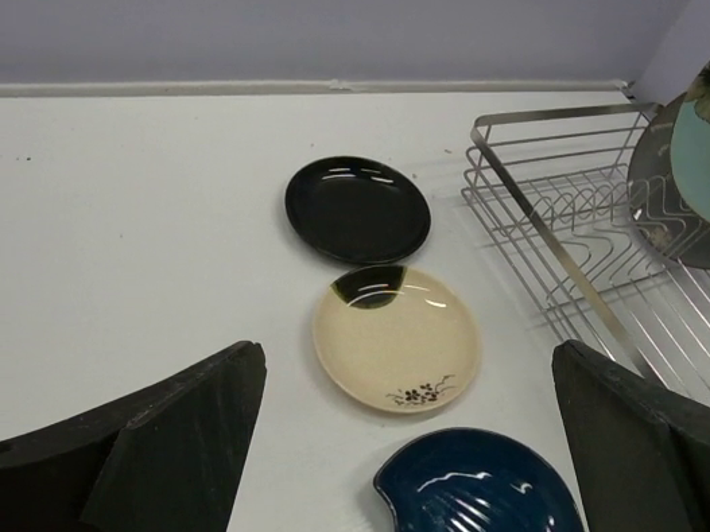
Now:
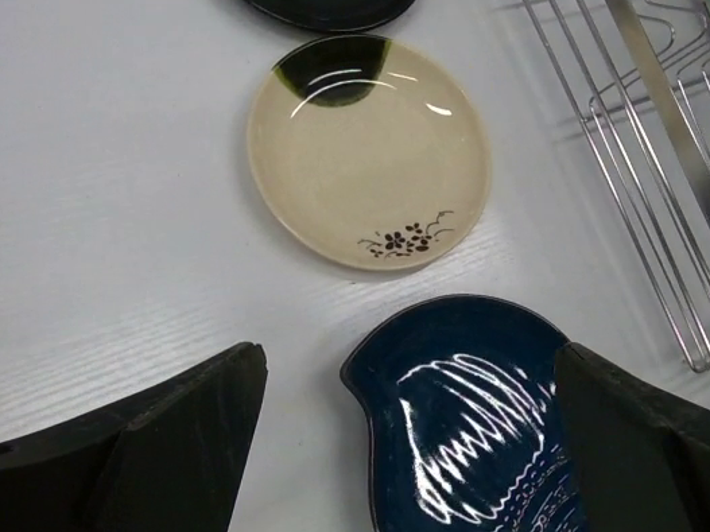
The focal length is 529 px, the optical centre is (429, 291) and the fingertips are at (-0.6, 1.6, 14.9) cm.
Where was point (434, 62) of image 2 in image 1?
[436, 279]
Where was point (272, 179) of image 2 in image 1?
[327, 353]
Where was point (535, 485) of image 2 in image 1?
out of view
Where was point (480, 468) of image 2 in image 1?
out of view
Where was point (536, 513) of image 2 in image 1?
out of view
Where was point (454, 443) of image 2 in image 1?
out of view
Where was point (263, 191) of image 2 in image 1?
[321, 360]
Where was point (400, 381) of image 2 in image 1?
[420, 490]
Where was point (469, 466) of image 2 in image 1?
out of view
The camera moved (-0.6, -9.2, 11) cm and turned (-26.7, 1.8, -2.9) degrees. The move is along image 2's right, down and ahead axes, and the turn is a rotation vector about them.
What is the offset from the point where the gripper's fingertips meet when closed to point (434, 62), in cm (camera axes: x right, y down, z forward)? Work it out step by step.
Same point in image 1: (436, 279)
Lens distortion: small
Without the rotation = (436, 279) rotated by (26.7, -1.8, 2.9) degrees = (426, 10)
Disparity in y = 10 - 62 = -52 px
Pixels from centre = 10 - 291 = -281 px
Depth = (focal length · move down - pixels from centre · move ahead) / disparity = (529 · (-9.2) - (-281) · 11) / (-52) = (-4866.8 - (-3091)) / (-52) = -1775.8 / (-52) = 34.1 cm
Right of the camera = (x - centre x) · depth / focal length = (434 - 429) · 34.1 / 529 = 0.3 cm
Down from the camera = (y - centre y) · depth / focal length = (62 - 291) · 34.1 / 529 = -14.8 cm
From the fingertips = (right, down, depth) - fingertips = (0.3, -14.8, 34.1) - (-0.6, 1.6, 14.9) = (0.9, -16.4, 19.2) cm
Would closing now pinch that exact spot? no
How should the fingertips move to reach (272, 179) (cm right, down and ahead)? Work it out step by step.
Same point in image 1: (327, 353)
Lens distortion: small
Without the rotation = (327, 353) rotated by (26.7, -1.8, 2.9) degrees = (306, 92)
Disparity in y = 92 - 179 = -87 px
Pixels from centre = 92 - 291 = -199 px
Depth = (focal length · move down - pixels from centre · move ahead) / disparity = (529 · (-9.2) - (-199) · 11) / (-87) = (-4866.8 - (-2189)) / (-87) = -2677.8 / (-87) = 30.8 cm
Right of the camera = (x - centre x) · depth / focal length = (272 - 429) · 30.8 / 529 = -9.1 cm
Down from the camera = (y - centre y) · depth / focal length = (179 - 291) · 30.8 / 529 = -6.5 cm
From the fingertips = (right, down, depth) - fingertips = (-9.1, -6.5, 30.8) - (-0.6, 1.6, 14.9) = (-8.5, -8.1, 15.9) cm
Would closing now pinch that exact spot? no
